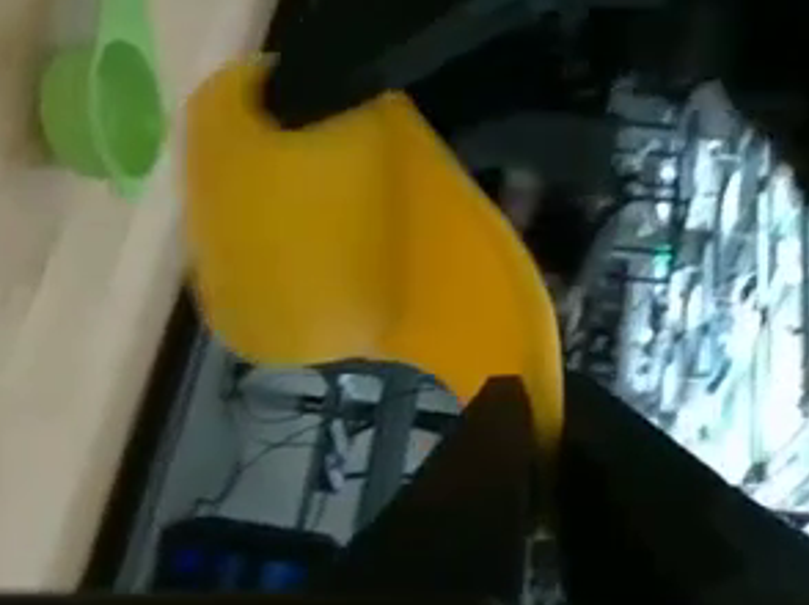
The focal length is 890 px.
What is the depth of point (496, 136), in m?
0.199
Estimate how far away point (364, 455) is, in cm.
283.9
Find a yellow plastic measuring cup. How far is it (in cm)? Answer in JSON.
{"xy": [359, 254], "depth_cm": 14.8}
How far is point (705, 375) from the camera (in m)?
4.381
